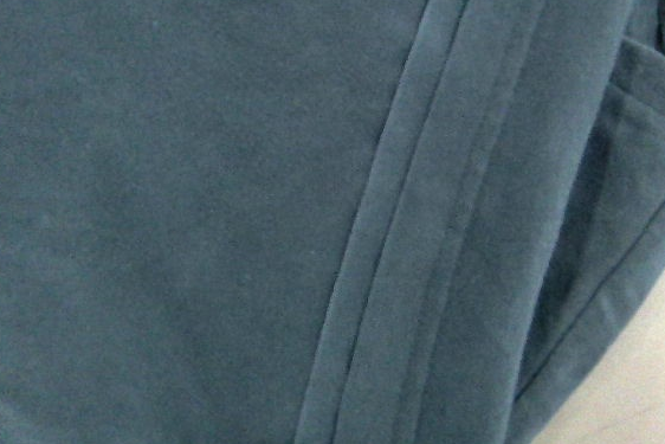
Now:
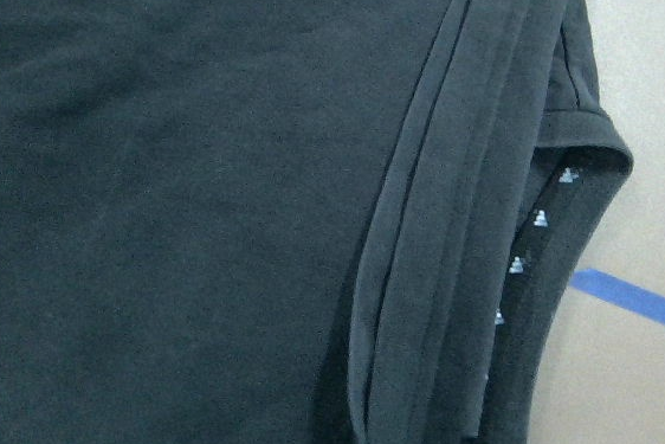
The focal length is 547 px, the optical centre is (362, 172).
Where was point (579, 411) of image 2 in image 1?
out of view
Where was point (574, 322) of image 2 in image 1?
out of view
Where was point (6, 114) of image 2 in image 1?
out of view
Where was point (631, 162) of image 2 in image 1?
out of view
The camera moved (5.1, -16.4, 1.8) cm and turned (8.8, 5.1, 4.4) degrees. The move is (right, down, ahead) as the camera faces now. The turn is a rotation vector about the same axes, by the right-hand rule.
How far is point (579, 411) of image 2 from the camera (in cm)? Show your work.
Same point in image 1: out of view, so can't triangulate
Depth ≈ 19.4 cm
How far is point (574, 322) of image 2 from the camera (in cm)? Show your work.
Same point in image 1: out of view, so can't triangulate
Depth ≈ 20.3 cm
